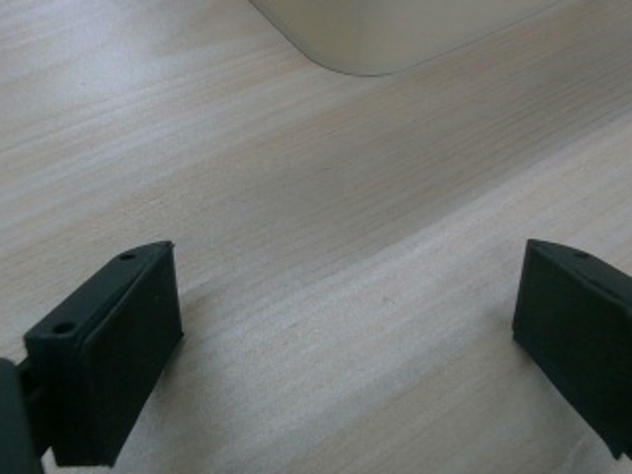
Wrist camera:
Quick one: depth of pixel [164, 26]? Tell me briefly.
Answer: It's 15.7 centimetres away.
From this vantage point, how far off is the bin at [390, 34]? Tell me briefly.
Answer: Estimated at 13.3 centimetres.
pixel [32, 160] or pixel [78, 60] nearer to camera
Tell me briefly.
Answer: Pixel [32, 160] is the nearer one.
Which of pixel [103, 289] or pixel [510, 93] is the shorter distance from the camera? Tell me briefly.
Answer: It's pixel [103, 289].
At what distance from the camera does pixel [378, 24] appear? Tell me briefly.
Answer: About 12.8 centimetres from the camera.
If I'm looking through this camera, how far away is pixel [376, 206]? Tell me briefly.
Answer: 12.3 centimetres from the camera.
